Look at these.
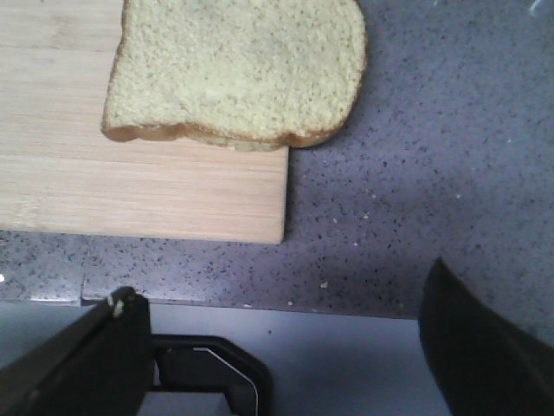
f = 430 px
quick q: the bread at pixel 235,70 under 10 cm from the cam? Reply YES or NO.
NO

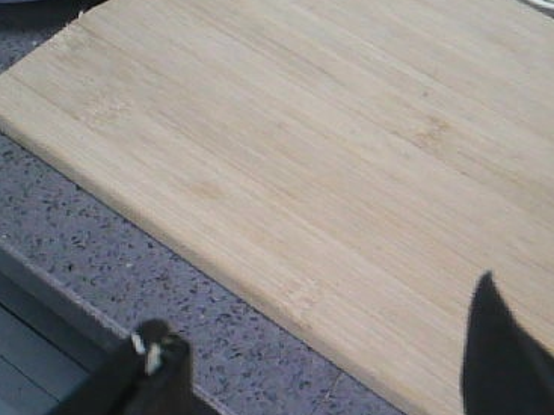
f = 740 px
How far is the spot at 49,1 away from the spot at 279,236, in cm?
~20.4 cm

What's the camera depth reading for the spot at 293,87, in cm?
~37.4 cm

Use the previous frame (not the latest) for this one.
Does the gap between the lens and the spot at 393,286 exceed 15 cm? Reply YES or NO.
YES

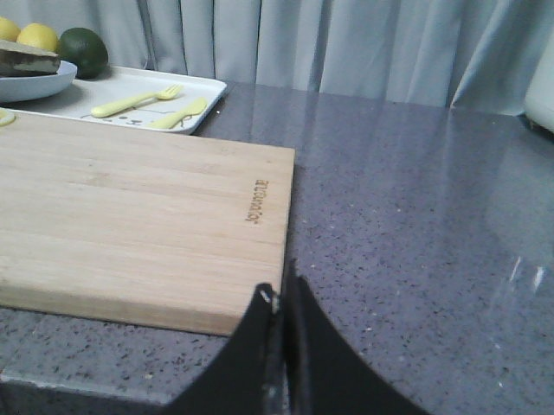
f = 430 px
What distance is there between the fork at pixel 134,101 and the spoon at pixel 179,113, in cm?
~5.9 cm

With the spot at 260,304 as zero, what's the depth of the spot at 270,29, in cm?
~61.0 cm

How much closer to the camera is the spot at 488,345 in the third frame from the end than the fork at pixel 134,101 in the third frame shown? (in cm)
44.0 cm

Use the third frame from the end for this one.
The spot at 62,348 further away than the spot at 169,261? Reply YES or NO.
NO

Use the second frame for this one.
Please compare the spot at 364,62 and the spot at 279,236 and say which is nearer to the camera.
The spot at 279,236

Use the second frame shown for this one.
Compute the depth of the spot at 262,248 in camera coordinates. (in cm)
~32.4 cm

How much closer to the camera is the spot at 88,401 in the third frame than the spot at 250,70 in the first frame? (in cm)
6.0 cm

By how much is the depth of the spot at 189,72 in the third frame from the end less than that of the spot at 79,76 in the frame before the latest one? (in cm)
12.8 cm

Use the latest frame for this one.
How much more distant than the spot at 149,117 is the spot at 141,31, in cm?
~21.2 cm

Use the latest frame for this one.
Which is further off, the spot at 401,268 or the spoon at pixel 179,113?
The spoon at pixel 179,113

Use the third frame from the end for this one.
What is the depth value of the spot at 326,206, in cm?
~26.1 cm

